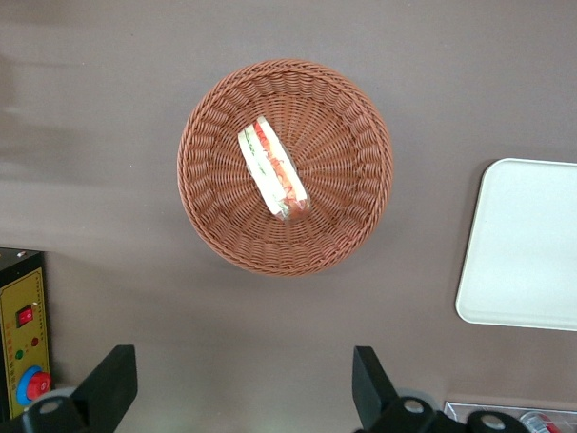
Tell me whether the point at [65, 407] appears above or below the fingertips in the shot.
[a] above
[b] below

b

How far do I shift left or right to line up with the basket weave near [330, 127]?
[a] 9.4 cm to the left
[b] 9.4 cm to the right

b

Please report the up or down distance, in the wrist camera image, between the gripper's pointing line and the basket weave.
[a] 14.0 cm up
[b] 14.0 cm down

a

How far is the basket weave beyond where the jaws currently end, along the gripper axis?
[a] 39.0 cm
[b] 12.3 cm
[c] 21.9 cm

a

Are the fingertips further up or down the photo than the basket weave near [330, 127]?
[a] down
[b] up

a

